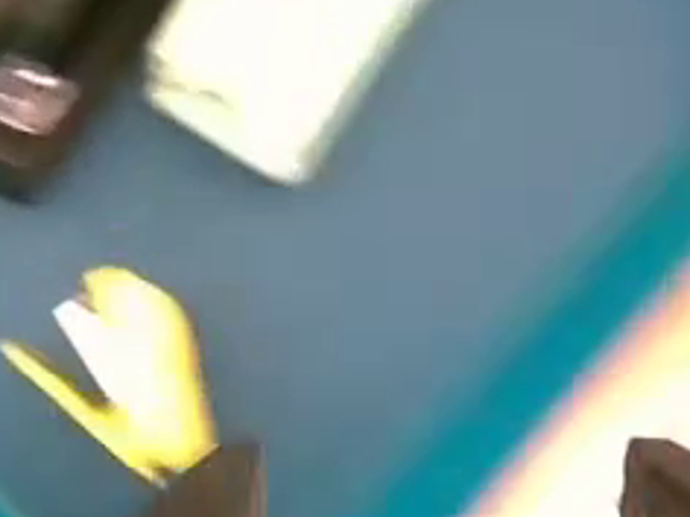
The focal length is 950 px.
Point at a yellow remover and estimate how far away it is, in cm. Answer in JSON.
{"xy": [127, 366], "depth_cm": 18.5}
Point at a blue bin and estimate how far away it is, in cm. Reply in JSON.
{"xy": [574, 205], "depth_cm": 21.2}
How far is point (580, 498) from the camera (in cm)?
20.6
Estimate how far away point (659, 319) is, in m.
0.213
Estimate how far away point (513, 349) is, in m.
0.207
